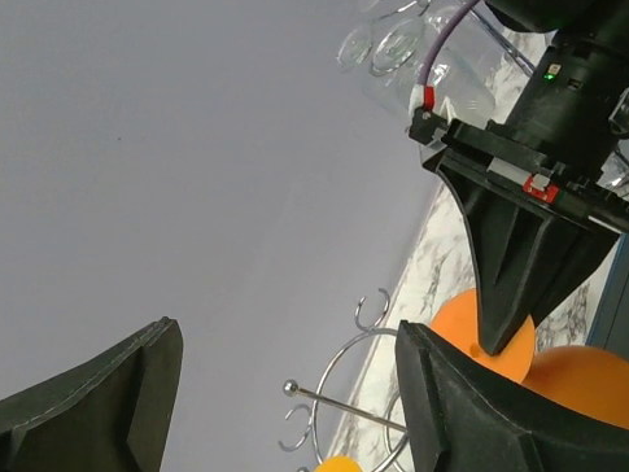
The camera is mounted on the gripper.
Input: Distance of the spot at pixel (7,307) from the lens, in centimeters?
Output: 60.4 centimeters, roughly.
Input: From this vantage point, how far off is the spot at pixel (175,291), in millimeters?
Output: The spot at pixel (175,291) sits about 703 millimeters away.
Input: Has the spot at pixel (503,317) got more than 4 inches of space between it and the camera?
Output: yes
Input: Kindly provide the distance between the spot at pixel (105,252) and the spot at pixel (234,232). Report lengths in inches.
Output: Roughly 7.0 inches in a straight line.
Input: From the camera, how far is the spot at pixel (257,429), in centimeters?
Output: The camera is 75.9 centimeters from the spot at pixel (257,429).
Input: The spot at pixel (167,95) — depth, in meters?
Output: Close to 0.700 meters.
